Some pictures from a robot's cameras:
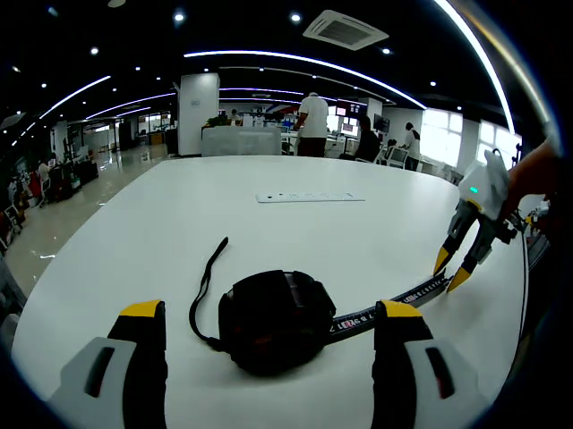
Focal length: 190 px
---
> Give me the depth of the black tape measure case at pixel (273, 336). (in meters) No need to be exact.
0.10 m
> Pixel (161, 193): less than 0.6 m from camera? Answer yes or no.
yes
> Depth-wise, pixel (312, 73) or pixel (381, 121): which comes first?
pixel (381, 121)
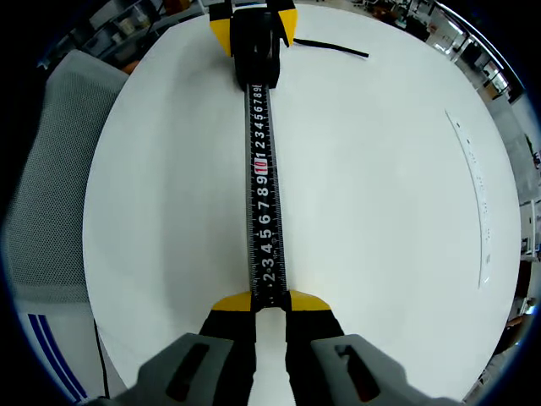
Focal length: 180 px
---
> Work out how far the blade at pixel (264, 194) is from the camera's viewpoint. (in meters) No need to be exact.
0.13 m
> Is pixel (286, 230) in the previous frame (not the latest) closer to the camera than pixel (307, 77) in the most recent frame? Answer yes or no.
no
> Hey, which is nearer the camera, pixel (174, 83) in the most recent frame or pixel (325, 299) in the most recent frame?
pixel (325, 299) in the most recent frame
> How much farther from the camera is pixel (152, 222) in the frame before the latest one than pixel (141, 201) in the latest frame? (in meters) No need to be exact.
0.17 m
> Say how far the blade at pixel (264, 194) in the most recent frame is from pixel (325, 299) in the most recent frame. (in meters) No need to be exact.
0.09 m
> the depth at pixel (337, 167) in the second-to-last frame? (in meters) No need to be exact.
0.85 m
